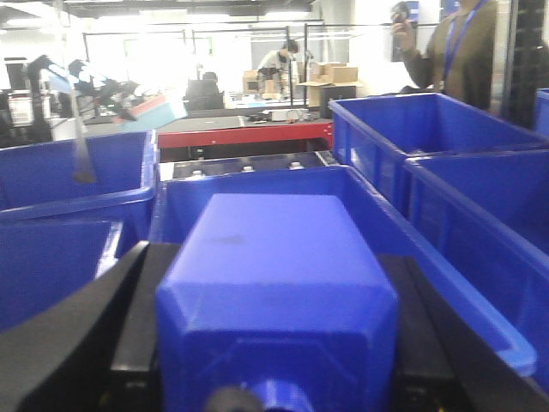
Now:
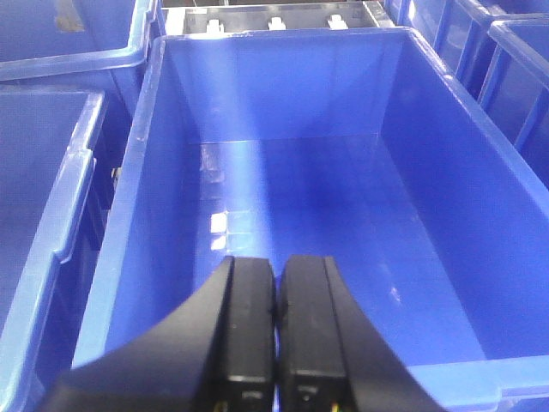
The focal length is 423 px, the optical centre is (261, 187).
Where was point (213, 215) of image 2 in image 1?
hidden
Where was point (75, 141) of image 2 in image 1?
[104, 253]
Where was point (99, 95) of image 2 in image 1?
[119, 222]
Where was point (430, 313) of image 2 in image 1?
hidden
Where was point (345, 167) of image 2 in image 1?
hidden
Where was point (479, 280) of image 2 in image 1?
hidden
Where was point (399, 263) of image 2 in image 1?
hidden
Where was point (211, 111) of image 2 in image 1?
hidden
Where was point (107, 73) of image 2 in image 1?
[124, 207]
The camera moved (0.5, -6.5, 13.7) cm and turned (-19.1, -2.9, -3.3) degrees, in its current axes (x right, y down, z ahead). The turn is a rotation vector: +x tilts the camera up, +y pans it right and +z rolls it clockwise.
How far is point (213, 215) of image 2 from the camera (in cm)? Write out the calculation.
Match in image 1: hidden, so can't triangulate
Estimated depth ~ 53.7 cm
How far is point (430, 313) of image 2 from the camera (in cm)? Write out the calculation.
Match in image 1: hidden, so can't triangulate
Estimated depth ~ 43.1 cm
